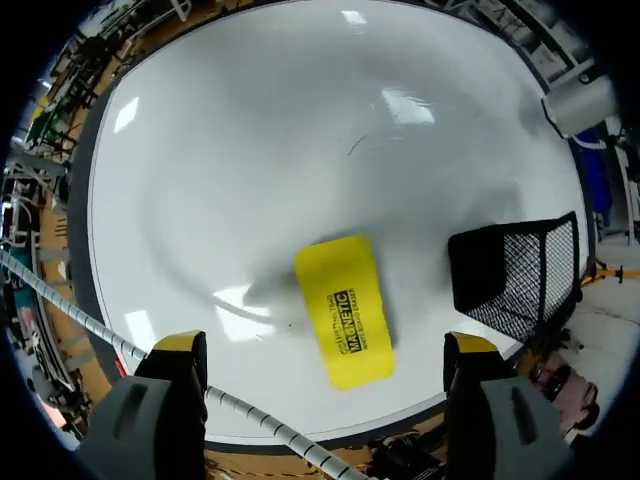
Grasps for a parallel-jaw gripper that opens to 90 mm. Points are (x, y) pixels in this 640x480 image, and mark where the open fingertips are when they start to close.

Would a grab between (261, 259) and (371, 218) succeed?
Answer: No

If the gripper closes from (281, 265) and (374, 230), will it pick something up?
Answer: No

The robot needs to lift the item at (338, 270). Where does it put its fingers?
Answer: [[299, 326], [391, 300]]

